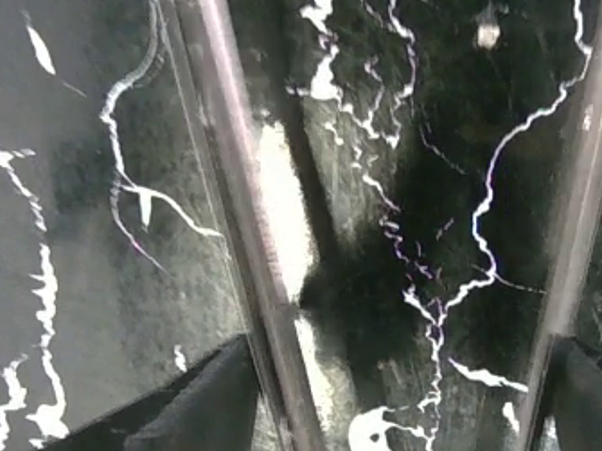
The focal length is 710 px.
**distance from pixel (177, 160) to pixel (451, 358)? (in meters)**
0.079 m

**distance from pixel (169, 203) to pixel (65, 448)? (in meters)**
0.088 m

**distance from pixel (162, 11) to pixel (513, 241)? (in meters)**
0.094 m

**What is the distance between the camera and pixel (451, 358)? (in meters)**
0.162 m

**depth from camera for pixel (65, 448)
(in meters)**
0.092 m

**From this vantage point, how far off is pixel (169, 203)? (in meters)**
0.174 m

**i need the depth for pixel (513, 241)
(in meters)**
0.153 m

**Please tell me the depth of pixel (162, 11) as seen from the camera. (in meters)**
0.165 m

